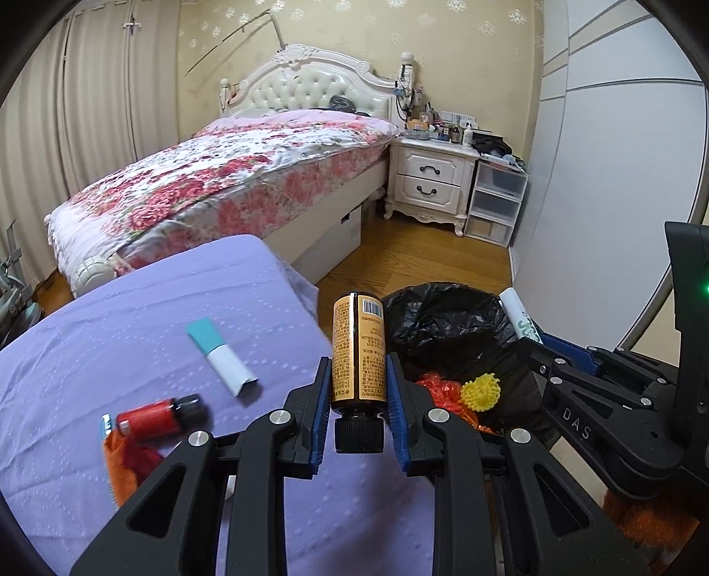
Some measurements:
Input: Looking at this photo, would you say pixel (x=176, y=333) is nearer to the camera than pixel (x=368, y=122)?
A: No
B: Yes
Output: B
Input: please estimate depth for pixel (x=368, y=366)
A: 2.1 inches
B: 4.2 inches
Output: B
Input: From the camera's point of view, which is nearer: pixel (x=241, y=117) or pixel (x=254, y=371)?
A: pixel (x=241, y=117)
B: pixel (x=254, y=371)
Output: B
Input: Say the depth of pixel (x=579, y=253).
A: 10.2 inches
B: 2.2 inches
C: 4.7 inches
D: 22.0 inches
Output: D
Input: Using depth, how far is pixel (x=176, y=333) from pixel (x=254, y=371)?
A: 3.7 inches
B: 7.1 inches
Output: A
